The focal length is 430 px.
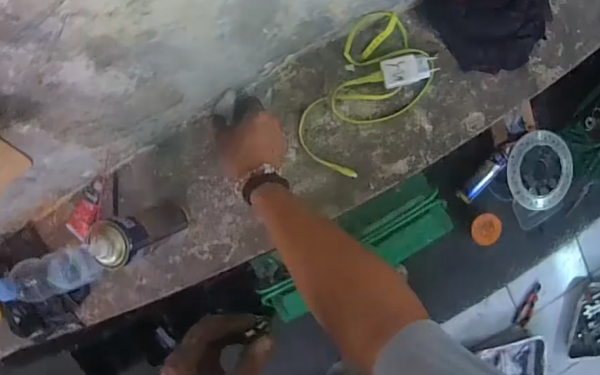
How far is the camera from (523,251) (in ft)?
4.297

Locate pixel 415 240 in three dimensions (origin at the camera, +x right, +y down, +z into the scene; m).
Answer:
(0.322, 0.154, 1.171)

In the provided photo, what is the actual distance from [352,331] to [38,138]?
0.427m

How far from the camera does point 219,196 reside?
0.673 metres

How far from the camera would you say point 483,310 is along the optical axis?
132.6cm

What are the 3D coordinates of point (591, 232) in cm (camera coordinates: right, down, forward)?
(105.4, 22.0, 130.1)

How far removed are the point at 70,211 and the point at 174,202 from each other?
0.716 feet

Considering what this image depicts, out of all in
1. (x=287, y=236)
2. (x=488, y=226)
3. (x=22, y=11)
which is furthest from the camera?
(x=488, y=226)

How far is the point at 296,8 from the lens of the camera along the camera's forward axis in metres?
0.485

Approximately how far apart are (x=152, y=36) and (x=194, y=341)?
0.297 meters

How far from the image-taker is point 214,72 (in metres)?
0.550

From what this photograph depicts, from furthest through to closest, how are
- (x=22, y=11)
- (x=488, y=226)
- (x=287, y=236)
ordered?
(x=488, y=226) → (x=287, y=236) → (x=22, y=11)

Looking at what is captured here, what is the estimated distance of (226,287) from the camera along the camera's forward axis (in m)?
1.235

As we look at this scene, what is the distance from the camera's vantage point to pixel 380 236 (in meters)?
1.134

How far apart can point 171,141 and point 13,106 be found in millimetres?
302

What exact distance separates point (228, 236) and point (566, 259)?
1.249m

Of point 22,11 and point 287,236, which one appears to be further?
point 287,236

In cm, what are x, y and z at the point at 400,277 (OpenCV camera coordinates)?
(9.2, 8.4, 38.3)

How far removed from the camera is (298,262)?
0.449 metres

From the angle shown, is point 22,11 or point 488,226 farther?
point 488,226

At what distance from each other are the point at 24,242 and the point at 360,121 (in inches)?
26.25

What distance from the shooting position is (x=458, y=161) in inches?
52.35
